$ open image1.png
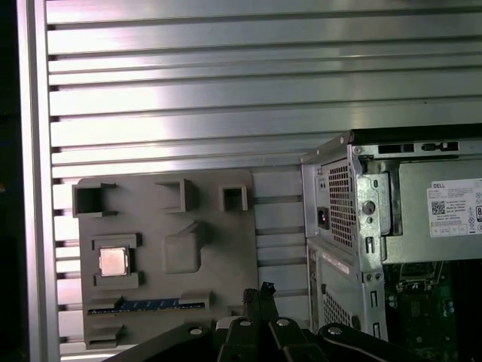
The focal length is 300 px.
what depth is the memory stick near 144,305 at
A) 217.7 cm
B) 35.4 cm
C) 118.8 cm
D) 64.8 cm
B) 35.4 cm
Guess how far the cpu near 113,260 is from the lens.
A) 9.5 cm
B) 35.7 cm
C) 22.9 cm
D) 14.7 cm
B) 35.7 cm
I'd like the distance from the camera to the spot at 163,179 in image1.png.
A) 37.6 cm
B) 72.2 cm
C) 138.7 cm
A) 37.6 cm
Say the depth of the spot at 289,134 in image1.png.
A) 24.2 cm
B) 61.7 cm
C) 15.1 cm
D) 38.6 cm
D) 38.6 cm
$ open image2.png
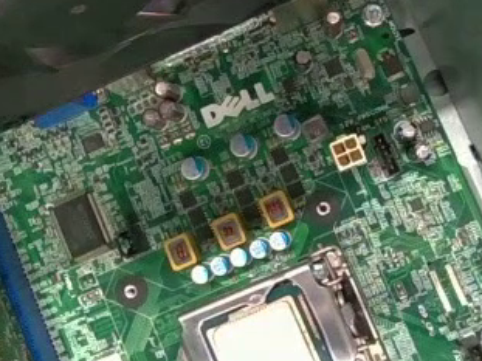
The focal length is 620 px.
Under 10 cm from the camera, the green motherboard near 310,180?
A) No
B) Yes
A) No
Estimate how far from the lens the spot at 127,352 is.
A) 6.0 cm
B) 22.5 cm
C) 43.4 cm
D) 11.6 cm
B) 22.5 cm
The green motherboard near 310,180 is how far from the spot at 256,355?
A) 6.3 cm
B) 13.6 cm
A) 6.3 cm
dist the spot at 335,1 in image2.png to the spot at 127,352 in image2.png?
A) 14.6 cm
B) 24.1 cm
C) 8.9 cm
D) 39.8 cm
A) 14.6 cm
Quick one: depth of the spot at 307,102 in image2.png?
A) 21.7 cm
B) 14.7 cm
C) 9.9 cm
A) 21.7 cm
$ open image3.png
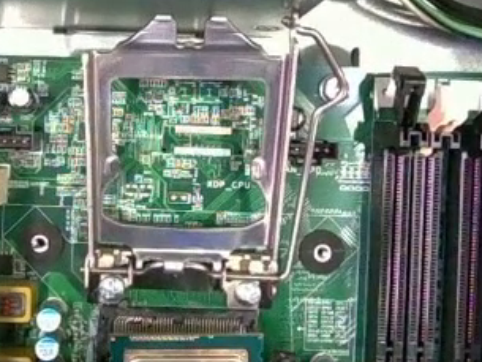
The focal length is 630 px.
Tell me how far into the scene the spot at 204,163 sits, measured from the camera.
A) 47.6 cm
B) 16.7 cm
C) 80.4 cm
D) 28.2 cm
B) 16.7 cm
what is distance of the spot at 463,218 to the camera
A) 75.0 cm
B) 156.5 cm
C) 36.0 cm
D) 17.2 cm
D) 17.2 cm
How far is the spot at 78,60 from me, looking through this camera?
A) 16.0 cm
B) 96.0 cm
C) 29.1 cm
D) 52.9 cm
A) 16.0 cm
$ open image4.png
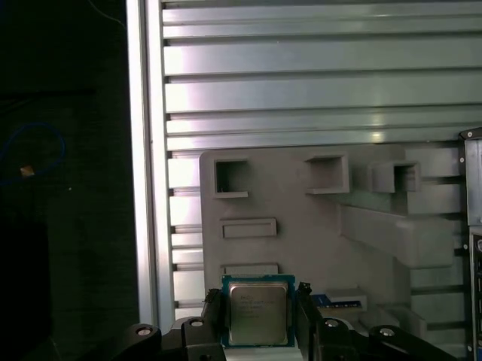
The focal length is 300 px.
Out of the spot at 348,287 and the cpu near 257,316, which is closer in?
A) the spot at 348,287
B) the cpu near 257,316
B) the cpu near 257,316
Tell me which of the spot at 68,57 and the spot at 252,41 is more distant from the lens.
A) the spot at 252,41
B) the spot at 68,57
B) the spot at 68,57
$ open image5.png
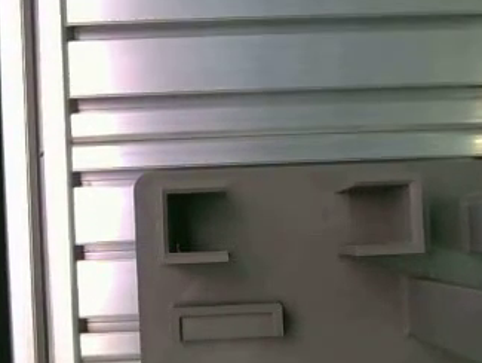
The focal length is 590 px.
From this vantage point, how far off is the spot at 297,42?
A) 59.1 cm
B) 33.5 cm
B) 33.5 cm
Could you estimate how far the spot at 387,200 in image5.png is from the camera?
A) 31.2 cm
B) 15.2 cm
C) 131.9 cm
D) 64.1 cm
A) 31.2 cm
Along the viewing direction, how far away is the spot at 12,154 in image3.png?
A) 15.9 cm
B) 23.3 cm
A) 15.9 cm
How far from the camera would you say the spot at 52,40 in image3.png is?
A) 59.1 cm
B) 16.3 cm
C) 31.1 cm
B) 16.3 cm
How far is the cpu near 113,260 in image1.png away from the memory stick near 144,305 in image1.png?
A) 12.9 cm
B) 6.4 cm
B) 6.4 cm
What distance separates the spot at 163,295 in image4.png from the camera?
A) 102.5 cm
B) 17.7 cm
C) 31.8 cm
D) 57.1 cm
C) 31.8 cm
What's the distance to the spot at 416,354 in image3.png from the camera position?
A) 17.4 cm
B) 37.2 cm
A) 17.4 cm
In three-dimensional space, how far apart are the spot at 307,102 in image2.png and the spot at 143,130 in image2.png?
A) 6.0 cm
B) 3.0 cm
A) 6.0 cm
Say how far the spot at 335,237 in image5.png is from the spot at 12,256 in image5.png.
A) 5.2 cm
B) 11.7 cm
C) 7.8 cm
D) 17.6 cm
D) 17.6 cm
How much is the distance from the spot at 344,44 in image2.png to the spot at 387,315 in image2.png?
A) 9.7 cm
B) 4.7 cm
A) 9.7 cm
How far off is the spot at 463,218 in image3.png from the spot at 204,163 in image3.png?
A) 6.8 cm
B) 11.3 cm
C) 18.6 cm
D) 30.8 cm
A) 6.8 cm
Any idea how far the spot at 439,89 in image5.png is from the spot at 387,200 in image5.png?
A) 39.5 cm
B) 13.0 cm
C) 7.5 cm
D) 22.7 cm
C) 7.5 cm
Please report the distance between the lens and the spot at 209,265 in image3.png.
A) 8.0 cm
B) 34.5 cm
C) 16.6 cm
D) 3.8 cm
C) 16.6 cm
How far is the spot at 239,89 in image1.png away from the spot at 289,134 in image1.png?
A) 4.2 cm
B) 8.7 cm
B) 8.7 cm
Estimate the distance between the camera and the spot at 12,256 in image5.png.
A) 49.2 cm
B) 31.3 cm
B) 31.3 cm
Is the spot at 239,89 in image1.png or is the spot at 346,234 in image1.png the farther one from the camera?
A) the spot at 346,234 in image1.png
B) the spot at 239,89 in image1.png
B) the spot at 239,89 in image1.png
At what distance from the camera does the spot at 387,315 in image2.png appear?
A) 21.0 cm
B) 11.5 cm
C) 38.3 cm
A) 21.0 cm
